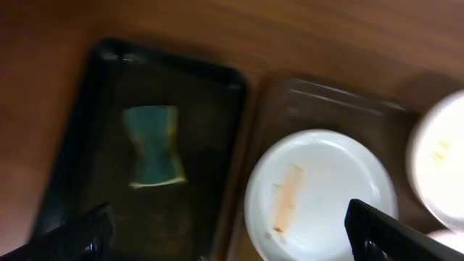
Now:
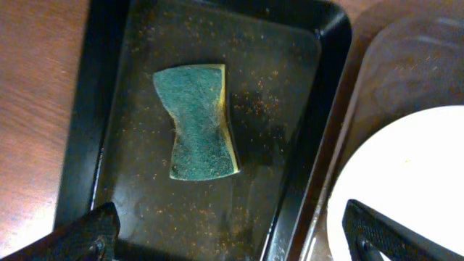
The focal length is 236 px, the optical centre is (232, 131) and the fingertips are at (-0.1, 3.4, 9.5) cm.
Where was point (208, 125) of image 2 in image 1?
[161, 146]
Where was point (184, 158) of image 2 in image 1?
[143, 168]
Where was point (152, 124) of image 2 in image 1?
[119, 147]
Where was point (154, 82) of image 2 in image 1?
[124, 116]
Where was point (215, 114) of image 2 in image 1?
[167, 139]
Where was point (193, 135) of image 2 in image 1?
[151, 152]
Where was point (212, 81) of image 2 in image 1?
[166, 117]
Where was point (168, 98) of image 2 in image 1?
[133, 127]
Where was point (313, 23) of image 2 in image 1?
[227, 81]
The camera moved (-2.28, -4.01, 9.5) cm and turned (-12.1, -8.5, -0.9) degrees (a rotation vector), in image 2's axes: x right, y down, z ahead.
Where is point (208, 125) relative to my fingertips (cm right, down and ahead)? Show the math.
In image 1: (161, 146)
Lens distortion: small
Without the rotation = (161, 146) rotated by (12.1, 8.5, 0.9) degrees = (198, 95)
Shift in y = 95 − 125 = -30 px
Pixels from centre = 95 − 131 = -36 px
Depth = (focal length × move down − pixels from centre × move ahead) ÷ shift = (236 × (-4.01) − (-36) × 9.5) ÷ (-30) = (-946.36 − (-342)) ÷ (-30) = -604.36 ÷ (-30) = 20.1 cm
Right of the camera = (x − centre x) × depth ÷ focal length = (208 − 232) × 20.1 ÷ 236 = -2.0 cm
Down from the camera = (y − centre y) × depth ÷ focal length = (125 − 131) × 20.1 ÷ 236 = -0.5 cm
From the fingertips = (right, down, depth) − fingertips = (-2.0, -0.5, 20.1) − (-0.1, 3.4, 9.5) = (-1.9, -3.9, 10.6) cm
Between the fingers? no
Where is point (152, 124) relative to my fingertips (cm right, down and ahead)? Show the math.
In image 1: (119, 147)
Lens distortion: small
Without the rotation = (119, 147) rotated by (12.1, 8.5, 0.9) degrees = (159, 96)
Shift in y = 96 − 124 = -28 px
Pixels from centre = 96 − 131 = -35 px
Depth = (focal length × move down − pixels from centre × move ahead) ÷ shift = (236 × (-4.01) − (-35) × 9.5) ÷ (-28) = (-946.36 − (-332.5)) ÷ (-28) = -613.86 ÷ (-28) = 21.9 cm
Right of the camera = (x − centre x) × depth ÷ focal length = (152 − 232) × 21.9 ÷ 236 = -7.4 cm
Down from the camera = (y − centre y) × depth ÷ focal length = (124 − 131) × 21.9 ÷ 236 = -0.6 cm
From the fingertips = (right, down, depth) − fingertips = (-7.4, -0.6, 21.9) − (-0.1, 3.4, 9.5) = (-7.3, -4.0, 12.4) cm
Between the fingers? no
